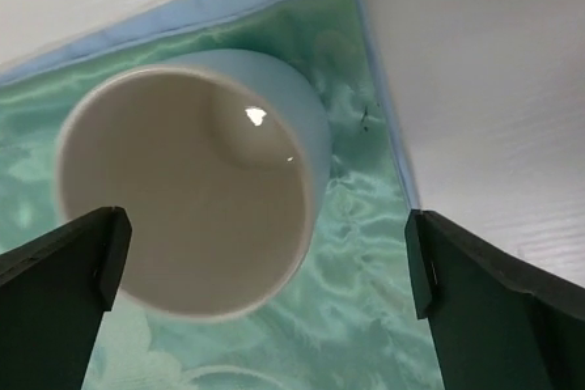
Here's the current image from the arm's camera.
Estimate the distance between the camera and the teal patterned cloth at (321,381). Round it.
11 inches
Would lining up on the teal patterned cloth at (321,381) mean heading right?
yes
